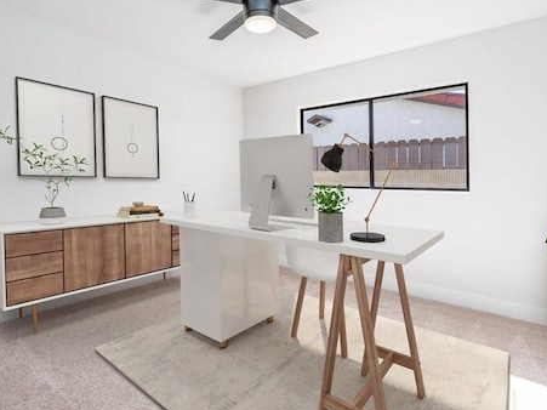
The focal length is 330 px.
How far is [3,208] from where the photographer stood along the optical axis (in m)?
2.62

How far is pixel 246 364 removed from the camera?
2.21 meters

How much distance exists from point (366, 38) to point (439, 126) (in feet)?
3.94

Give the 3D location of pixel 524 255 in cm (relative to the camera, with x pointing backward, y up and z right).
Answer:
(-315, -43, 219)

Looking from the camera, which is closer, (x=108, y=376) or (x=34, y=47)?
(x=108, y=376)

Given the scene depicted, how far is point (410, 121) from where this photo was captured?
12.2 feet

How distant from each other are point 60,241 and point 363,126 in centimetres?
337

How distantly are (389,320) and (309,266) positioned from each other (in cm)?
117

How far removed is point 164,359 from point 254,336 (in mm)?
672

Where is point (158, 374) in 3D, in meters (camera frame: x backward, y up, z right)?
(-2.07, -1.04, -0.72)

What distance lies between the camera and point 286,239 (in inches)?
67.9

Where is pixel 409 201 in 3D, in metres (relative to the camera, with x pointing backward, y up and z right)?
(-3.69, 0.04, 1.44)

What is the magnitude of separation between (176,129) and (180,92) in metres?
0.45

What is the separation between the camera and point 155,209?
333 centimetres

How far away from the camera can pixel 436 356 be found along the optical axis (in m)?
2.43

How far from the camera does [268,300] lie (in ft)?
8.91

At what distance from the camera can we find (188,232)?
2.47 metres

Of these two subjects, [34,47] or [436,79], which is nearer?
[34,47]

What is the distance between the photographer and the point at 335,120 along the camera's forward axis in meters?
4.26

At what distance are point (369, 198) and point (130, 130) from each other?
278 cm

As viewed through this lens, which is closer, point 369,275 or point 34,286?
point 34,286

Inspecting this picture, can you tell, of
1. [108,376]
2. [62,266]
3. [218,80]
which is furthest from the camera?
[218,80]

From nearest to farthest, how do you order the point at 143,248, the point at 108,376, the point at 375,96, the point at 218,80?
the point at 108,376, the point at 143,248, the point at 375,96, the point at 218,80
